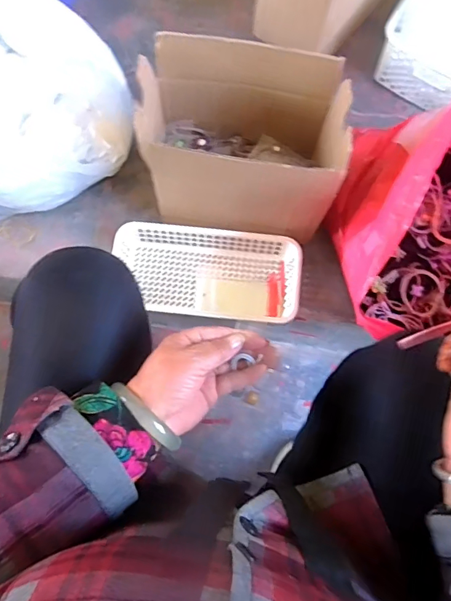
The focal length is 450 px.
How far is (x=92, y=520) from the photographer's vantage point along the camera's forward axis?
0.33 metres

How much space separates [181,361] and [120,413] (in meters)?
0.06

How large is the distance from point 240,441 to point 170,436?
0.47 meters

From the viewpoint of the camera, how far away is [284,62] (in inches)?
21.91

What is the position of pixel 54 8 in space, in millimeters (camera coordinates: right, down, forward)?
(-245, -416, 655)

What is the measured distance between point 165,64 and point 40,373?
0.40m

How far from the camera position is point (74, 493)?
1.031 ft

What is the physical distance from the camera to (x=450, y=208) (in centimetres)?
59.0

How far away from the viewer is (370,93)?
828mm

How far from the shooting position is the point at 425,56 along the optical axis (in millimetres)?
734

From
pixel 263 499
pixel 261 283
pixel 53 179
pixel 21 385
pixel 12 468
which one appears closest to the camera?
pixel 12 468

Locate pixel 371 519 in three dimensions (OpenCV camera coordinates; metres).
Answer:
(0.125, 0.188, 0.385)

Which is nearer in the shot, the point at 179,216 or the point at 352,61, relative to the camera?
the point at 179,216

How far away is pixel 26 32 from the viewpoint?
65.6 cm

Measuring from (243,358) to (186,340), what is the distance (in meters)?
0.06

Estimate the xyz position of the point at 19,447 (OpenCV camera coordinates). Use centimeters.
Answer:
(-15.4, 11.0, 32.8)

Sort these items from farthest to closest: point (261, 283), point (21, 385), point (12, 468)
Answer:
point (261, 283) → point (21, 385) → point (12, 468)

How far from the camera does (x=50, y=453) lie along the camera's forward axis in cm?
32.3

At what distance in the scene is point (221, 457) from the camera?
0.79 metres

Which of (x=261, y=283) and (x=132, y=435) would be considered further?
(x=261, y=283)

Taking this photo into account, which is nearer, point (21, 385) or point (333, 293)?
point (21, 385)

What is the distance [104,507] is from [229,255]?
1.475ft

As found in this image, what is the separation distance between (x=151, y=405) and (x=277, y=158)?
1.466ft
